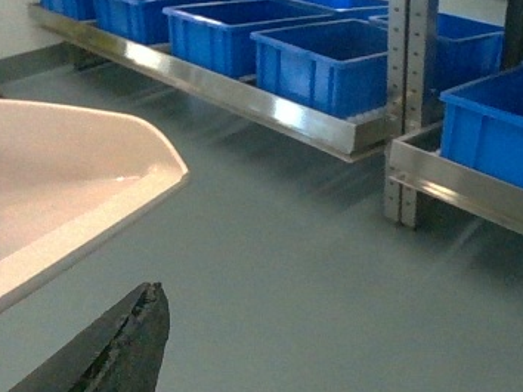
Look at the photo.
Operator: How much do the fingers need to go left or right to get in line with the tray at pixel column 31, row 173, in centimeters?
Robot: 17.8 cm to the left.
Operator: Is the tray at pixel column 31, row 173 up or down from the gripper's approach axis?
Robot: Down.
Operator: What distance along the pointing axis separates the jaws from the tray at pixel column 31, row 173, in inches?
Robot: 7.4 in.
